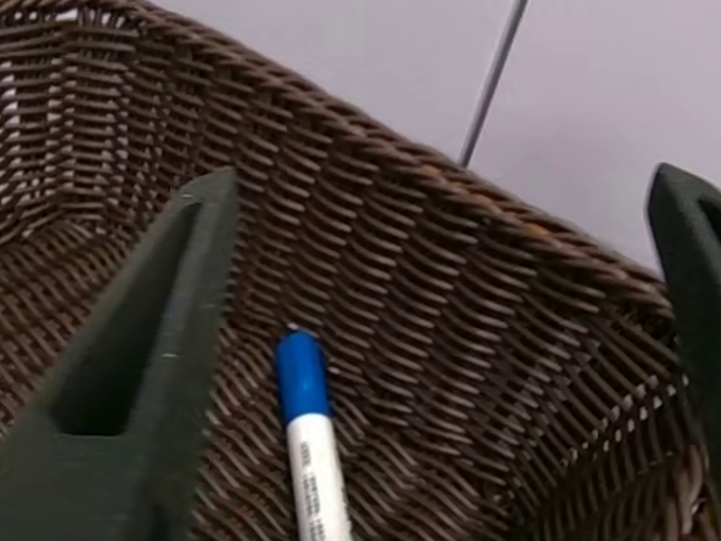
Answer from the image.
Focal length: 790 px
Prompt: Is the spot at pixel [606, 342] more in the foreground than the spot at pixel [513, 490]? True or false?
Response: True.

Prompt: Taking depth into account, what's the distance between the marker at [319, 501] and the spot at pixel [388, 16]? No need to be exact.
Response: 18cm.

